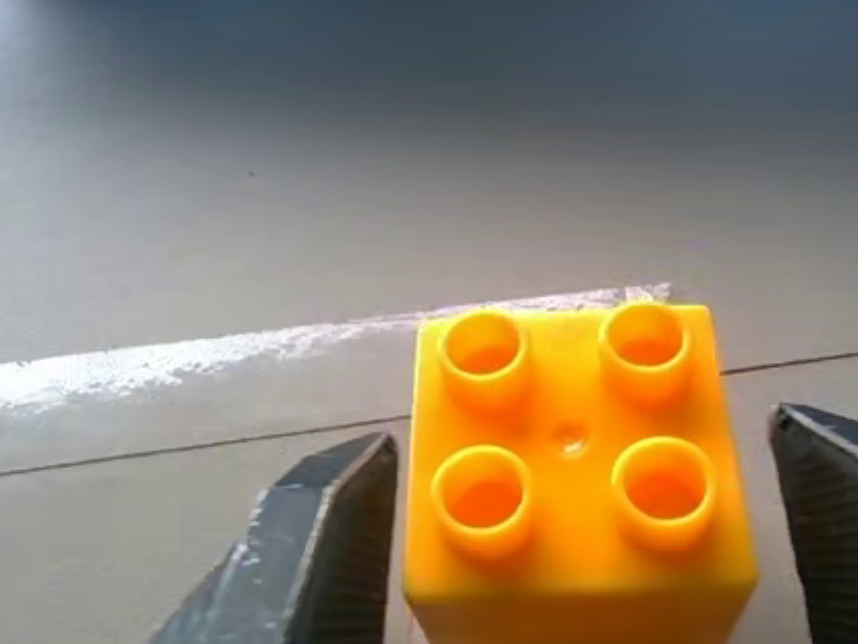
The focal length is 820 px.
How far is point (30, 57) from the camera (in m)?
0.191
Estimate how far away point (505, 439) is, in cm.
8.7
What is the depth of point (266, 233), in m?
0.150
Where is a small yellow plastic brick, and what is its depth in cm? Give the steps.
Position in the image: (580, 549)
Edge pixels: (409, 505), (741, 492)
Span in pixels = √((741 - 409)² + (505 - 492)²) = 332 px
Actual span ≈ 3.3 cm
Depth = focal length · actual span / span in pixels = 820 · 3.3 / 332 = 8.2 cm
